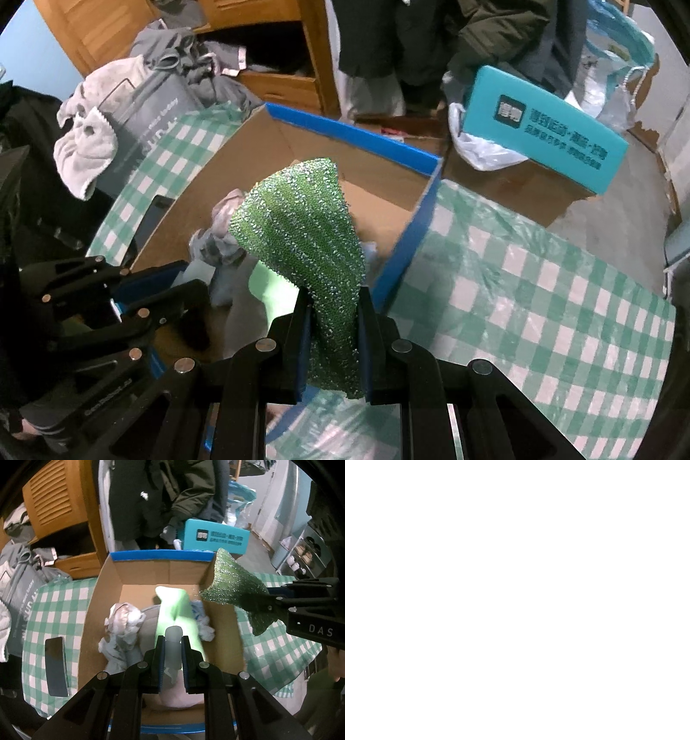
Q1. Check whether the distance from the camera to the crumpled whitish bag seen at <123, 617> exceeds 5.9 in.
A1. Yes.

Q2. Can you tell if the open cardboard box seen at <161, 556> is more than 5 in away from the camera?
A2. Yes.

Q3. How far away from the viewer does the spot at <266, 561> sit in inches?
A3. The camera sees the spot at <266, 561> at a depth of 45.5 in.

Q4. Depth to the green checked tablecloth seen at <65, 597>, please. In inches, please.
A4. The photo places the green checked tablecloth seen at <65, 597> at a depth of 11.8 in.

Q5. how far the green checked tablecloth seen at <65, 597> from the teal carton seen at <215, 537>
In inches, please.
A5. The direct distance between the green checked tablecloth seen at <65, 597> and the teal carton seen at <215, 537> works out to 23.8 in.

